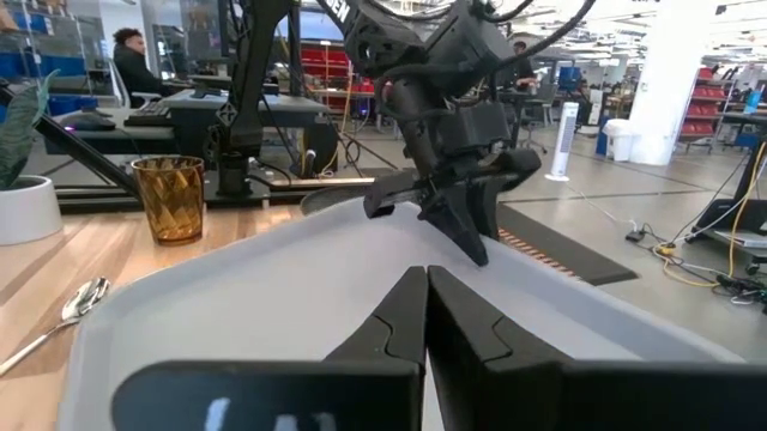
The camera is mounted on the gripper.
[request] If a pan meant to centre the cup went the wrong way, which edge of the view would the cup drift toward, right or left?
(1) right
(2) left
[reply] 2
[request] Which vertical edge of the frame is not the closest one to the cup, left or right?
(1) right
(2) left
[reply] 1
